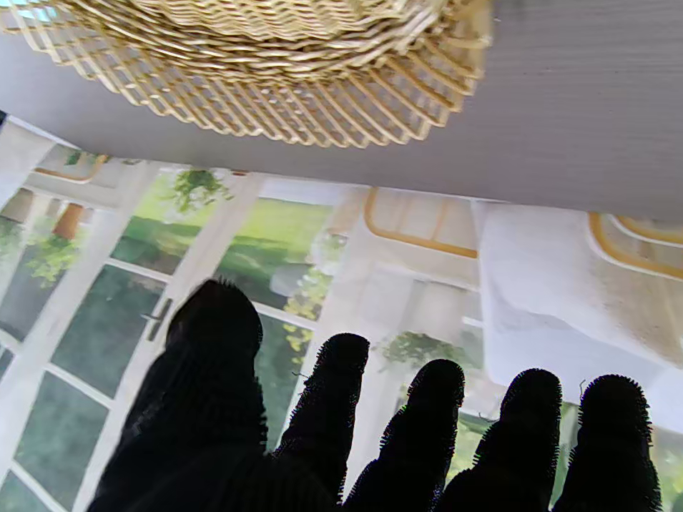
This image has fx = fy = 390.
* **sensor-to-point x=662, y=292 distance:** 368 mm
* **point x=96, y=238 or point x=73, y=146 farther away:** point x=73, y=146
* **point x=173, y=242 observed depth:** 696 mm
* **measured depth of point x=234, y=201:** 666 mm
* **depth of point x=397, y=30:** 223 mm
* **lens-to-point x=297, y=156 distance:** 548 mm
